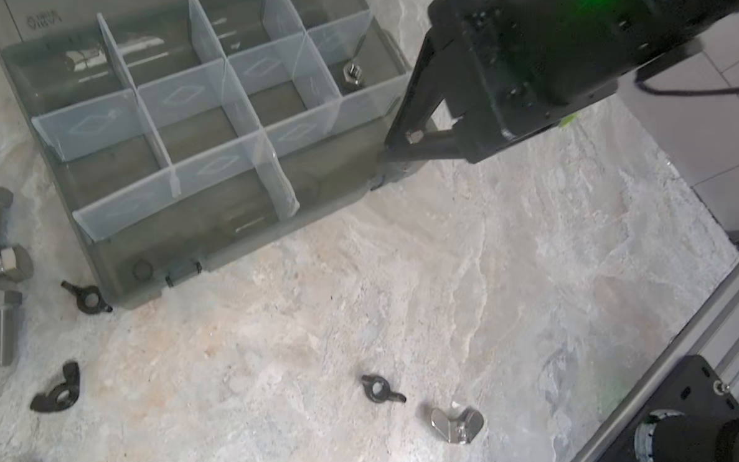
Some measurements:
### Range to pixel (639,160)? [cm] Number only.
53.8

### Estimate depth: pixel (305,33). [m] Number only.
0.362

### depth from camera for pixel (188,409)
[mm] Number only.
284

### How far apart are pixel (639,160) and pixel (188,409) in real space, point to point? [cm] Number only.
53.4

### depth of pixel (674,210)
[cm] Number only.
53.4

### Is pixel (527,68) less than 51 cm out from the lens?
Yes.

